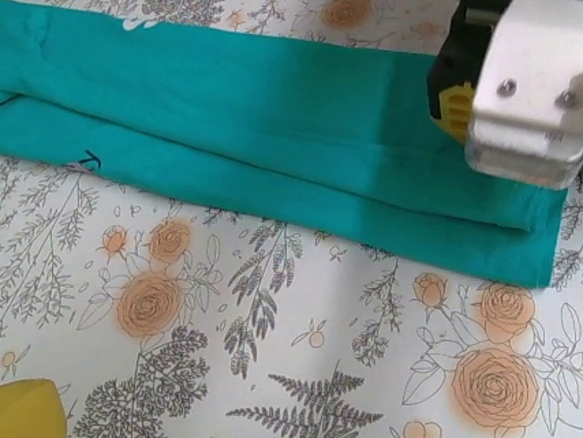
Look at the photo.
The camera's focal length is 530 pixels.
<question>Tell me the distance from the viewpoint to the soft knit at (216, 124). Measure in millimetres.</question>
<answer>364 millimetres</answer>
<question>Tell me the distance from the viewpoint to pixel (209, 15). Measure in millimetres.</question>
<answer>441 millimetres</answer>
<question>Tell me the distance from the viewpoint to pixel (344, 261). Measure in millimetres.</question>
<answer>300 millimetres</answer>
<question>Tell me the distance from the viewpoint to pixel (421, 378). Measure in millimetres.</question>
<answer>259 millimetres</answer>
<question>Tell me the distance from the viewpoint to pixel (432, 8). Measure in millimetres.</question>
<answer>384 millimetres</answer>
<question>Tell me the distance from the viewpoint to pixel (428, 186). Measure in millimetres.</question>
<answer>297 millimetres</answer>
